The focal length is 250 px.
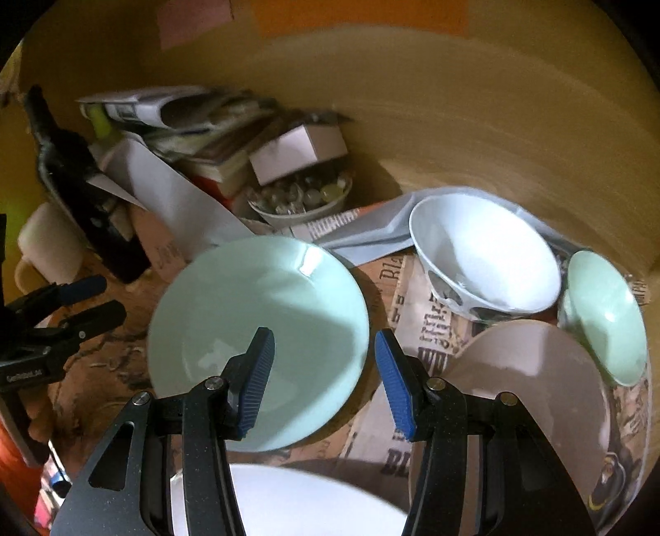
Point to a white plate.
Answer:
[289, 503]

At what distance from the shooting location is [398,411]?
0.075 metres

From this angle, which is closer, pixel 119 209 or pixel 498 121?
pixel 498 121

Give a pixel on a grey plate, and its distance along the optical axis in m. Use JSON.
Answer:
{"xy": [532, 371], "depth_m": 0.121}

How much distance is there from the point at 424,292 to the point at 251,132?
0.220 metres

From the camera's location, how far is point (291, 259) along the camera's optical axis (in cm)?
22.8

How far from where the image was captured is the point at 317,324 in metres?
0.195

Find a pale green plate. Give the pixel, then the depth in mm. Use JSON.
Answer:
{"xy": [248, 313], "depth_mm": 207}

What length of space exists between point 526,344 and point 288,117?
26.5 cm

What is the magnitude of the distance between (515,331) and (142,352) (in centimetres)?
30.0

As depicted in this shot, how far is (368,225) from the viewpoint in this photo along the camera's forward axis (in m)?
0.224

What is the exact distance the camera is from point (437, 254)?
0.735ft

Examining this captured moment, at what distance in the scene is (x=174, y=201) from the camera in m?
0.213

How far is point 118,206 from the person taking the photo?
0.692ft

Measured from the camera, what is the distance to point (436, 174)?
23.0cm

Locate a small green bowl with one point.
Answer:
(606, 317)

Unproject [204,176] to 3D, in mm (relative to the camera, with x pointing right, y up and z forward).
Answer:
(-118, 96, 220)

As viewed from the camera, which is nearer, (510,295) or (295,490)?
(295,490)

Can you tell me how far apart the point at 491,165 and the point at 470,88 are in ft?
0.256

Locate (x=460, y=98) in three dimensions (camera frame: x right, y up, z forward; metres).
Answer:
(0.119, 0.151, 0.158)

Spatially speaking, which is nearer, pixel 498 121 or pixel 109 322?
pixel 109 322
